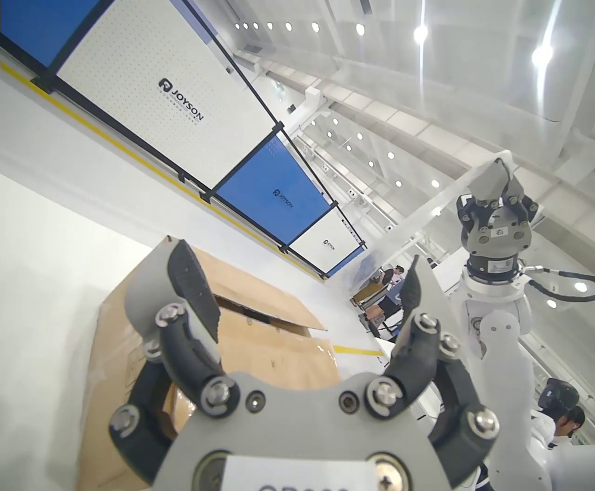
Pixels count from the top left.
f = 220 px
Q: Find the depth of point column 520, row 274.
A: About 0.283 meters.
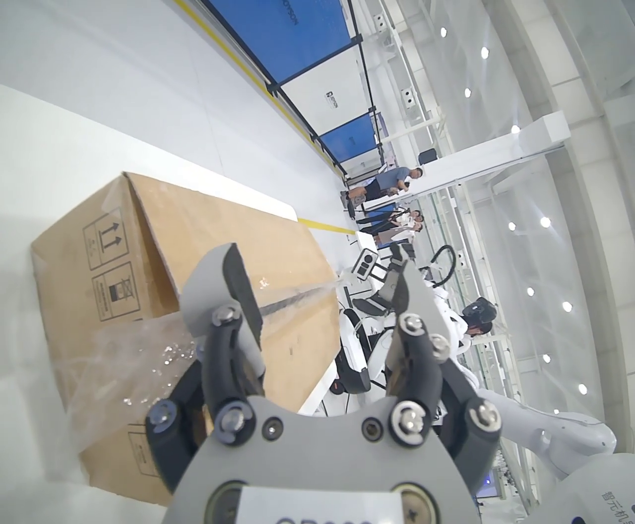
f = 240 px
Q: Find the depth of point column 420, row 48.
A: About 4.994 meters.
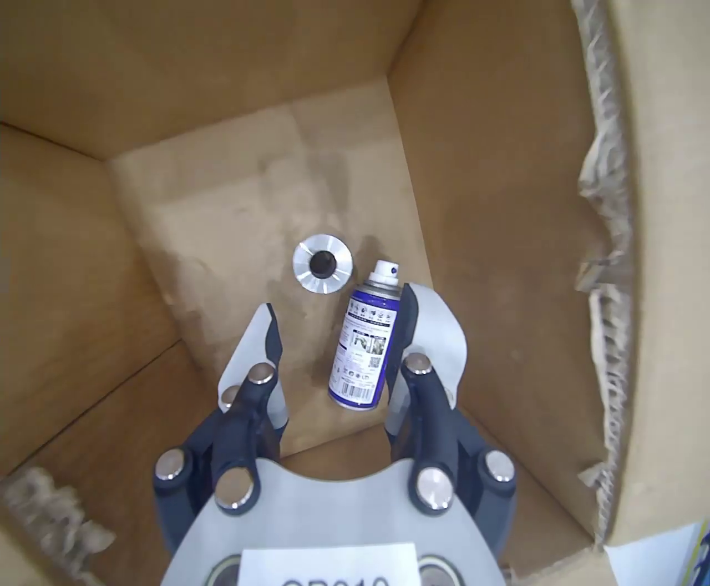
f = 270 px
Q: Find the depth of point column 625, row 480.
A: About 0.109 meters.
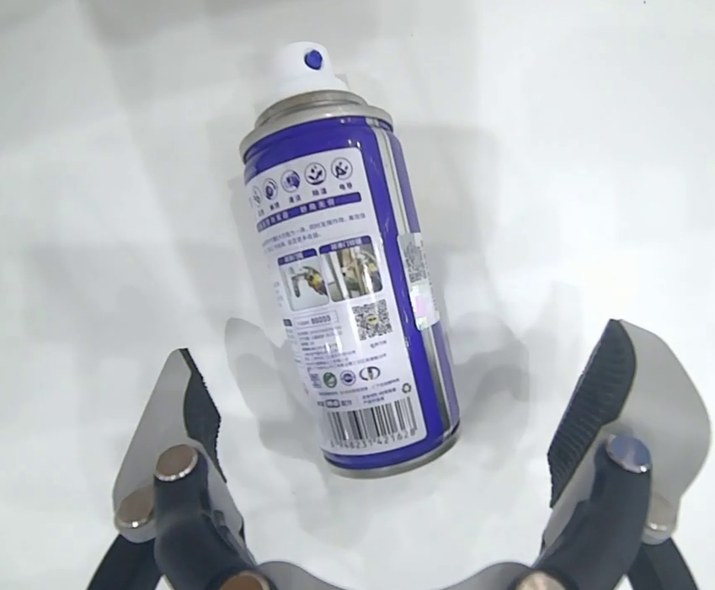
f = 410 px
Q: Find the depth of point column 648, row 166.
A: About 0.129 meters.
